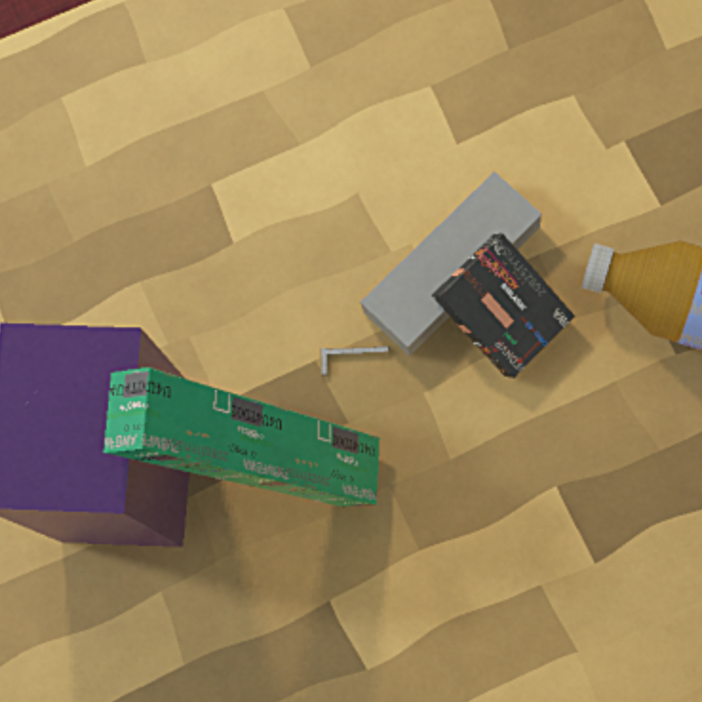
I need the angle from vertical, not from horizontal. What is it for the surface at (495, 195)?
90°.
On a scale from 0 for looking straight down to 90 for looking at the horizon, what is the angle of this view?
16°.
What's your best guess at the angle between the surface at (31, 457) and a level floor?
0°.
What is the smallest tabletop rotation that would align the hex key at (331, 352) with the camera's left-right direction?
1°.
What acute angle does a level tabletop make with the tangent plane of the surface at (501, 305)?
25°.
